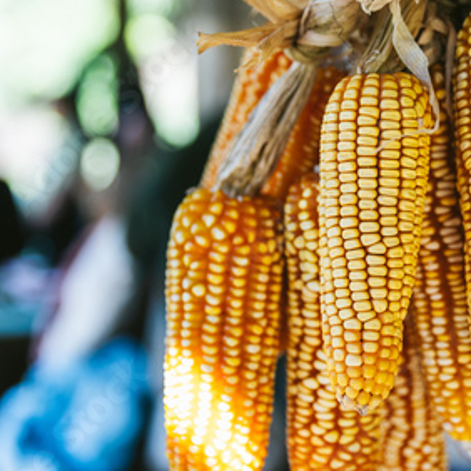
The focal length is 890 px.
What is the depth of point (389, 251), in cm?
35.6
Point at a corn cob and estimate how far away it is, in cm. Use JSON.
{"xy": [446, 299], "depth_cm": 39.7}
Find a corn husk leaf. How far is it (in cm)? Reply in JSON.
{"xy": [266, 132], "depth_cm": 41.7}
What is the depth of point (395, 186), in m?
0.358
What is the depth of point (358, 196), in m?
0.359
